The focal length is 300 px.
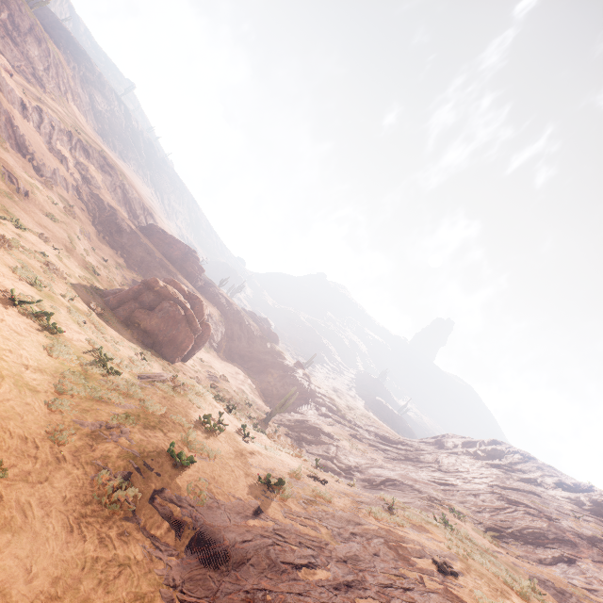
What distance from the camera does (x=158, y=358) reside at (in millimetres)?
21656

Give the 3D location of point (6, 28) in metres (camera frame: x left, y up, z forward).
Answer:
(43.87, 40.51, 44.78)

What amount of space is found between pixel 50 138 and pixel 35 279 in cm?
3964

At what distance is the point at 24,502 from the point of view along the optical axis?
467cm

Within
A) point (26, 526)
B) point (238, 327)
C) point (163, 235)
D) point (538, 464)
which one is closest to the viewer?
point (26, 526)

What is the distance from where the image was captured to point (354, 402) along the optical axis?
66625mm

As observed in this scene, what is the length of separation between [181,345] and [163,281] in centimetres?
665

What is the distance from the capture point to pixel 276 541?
21.8ft

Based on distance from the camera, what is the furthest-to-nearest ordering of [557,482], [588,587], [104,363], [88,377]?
1. [557,482]
2. [588,587]
3. [104,363]
4. [88,377]

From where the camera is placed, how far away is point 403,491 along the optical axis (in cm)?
2417

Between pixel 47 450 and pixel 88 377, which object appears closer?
pixel 47 450

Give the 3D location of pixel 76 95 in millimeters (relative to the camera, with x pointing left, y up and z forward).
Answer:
(45185, 41396, 60625)

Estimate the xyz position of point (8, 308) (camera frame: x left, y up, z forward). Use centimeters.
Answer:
(888, -21, 916)

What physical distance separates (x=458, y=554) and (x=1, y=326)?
14277 mm

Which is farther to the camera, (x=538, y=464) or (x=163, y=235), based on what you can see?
(x=163, y=235)

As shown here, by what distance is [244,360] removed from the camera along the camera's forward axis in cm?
5291

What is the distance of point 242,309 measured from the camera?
2574 inches

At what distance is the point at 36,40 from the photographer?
49406 millimetres

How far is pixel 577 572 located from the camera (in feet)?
53.1

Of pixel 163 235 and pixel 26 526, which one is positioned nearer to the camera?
pixel 26 526

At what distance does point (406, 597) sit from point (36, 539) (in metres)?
6.58

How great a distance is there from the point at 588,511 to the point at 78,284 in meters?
48.1

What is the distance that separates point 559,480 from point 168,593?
156 ft
